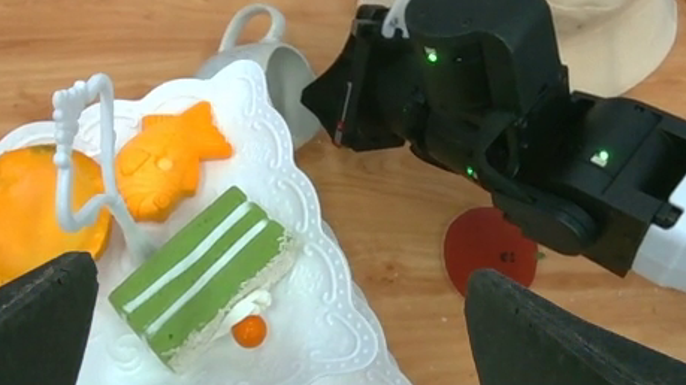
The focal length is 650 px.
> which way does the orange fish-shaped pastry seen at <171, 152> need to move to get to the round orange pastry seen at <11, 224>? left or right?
Left.
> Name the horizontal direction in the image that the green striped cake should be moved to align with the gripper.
Right.
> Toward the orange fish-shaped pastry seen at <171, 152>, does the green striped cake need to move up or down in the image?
Up.
